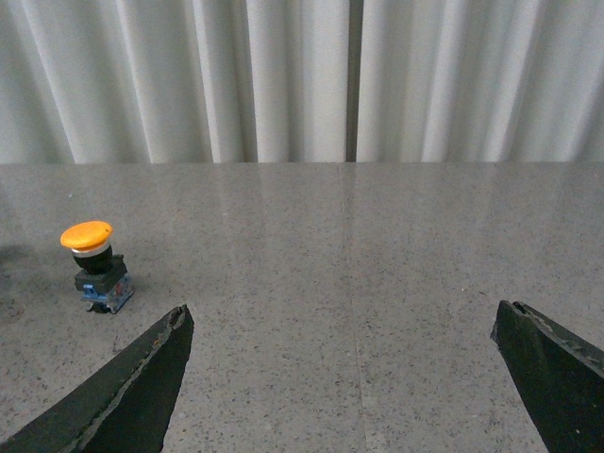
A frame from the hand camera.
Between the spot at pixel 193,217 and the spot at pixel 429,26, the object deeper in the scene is the spot at pixel 429,26.
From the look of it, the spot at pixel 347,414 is 9.9 inches from the camera.
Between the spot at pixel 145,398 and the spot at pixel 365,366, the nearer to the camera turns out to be the spot at pixel 145,398.
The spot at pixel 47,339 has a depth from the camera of 12.2 inches.
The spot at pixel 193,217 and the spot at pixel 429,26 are 18.2 inches apart.
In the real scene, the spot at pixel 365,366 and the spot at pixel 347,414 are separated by 1.7 inches, point to point.
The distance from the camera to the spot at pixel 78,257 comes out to 11.8 inches.
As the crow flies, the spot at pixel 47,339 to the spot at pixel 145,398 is 11.8 inches.
